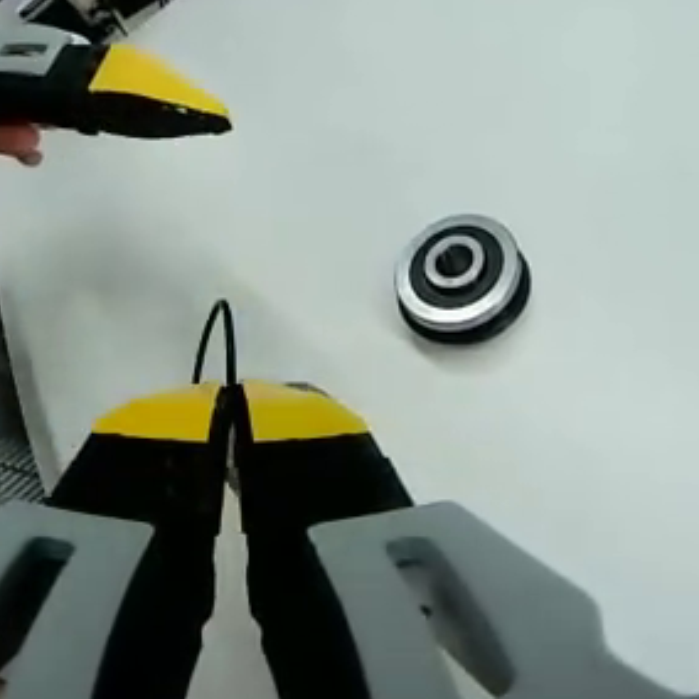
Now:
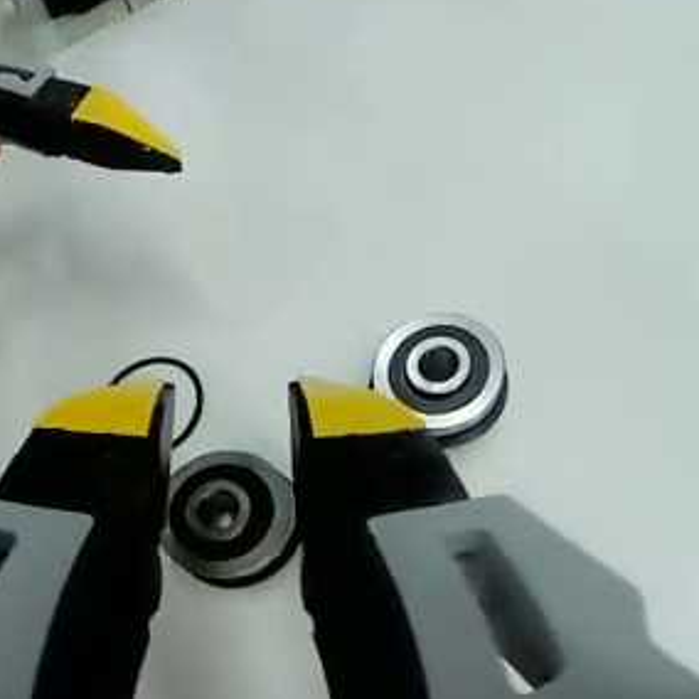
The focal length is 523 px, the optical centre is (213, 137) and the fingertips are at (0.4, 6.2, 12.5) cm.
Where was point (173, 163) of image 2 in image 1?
[219, 121]
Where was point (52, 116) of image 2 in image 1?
[73, 94]
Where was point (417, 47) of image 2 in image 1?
out of view
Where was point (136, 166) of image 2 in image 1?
[178, 131]
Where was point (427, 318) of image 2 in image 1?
[440, 223]
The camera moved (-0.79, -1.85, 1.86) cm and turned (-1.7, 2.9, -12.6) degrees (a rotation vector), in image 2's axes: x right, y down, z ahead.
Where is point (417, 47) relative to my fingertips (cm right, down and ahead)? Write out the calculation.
In image 1: out of view, so can't triangulate
Estimated depth ≈ 31.9 cm
Right of the camera ≈ 13.3 cm
Down from the camera ≈ -5.8 cm
From the fingertips = (right, down, depth) − fingertips = (13.3, -5.8, 31.9) − (0.4, 6.2, 12.5) = (12.9, -12.0, 19.4) cm
Is that point where the fingertips would close? no
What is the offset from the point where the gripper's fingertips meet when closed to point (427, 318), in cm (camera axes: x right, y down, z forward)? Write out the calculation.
In image 1: (440, 223)
Lens distortion: too large to triangulate
Estimated depth ≈ 15.0 cm
Right of the camera ≈ 6.8 cm
Down from the camera ≈ 5.8 cm
From the fingertips = (right, down, depth) − fingertips = (6.8, 5.8, 15.0) − (0.4, 6.2, 12.5) = (6.4, -0.4, 2.5) cm
Is that point where the fingertips would close? no
